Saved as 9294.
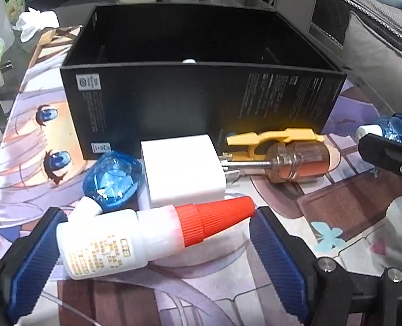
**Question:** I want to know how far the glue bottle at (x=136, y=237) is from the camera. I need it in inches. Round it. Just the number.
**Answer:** 4

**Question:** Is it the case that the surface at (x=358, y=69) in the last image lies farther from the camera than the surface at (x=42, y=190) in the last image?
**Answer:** yes

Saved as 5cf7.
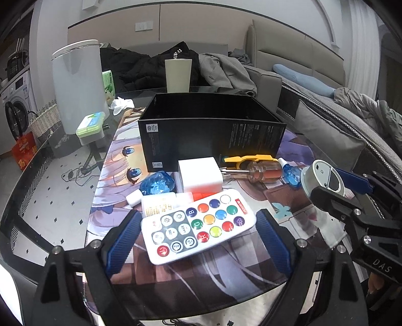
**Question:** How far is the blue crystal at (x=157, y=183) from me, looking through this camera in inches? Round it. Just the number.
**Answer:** 6

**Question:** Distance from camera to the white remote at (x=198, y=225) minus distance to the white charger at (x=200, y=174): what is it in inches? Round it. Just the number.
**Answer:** -2

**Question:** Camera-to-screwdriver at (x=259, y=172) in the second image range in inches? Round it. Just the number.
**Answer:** 7

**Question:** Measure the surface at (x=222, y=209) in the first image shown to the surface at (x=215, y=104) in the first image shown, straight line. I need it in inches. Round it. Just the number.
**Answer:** 3

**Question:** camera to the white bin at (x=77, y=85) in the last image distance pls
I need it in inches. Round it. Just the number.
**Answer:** 9

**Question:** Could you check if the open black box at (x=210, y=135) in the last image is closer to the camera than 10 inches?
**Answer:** yes

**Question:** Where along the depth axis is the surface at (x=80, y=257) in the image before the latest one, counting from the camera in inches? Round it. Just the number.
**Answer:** 4

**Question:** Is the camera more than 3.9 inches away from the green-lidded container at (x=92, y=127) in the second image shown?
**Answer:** yes

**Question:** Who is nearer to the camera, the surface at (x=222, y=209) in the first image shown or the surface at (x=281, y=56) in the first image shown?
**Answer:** surface at (x=222, y=209) in the first image shown

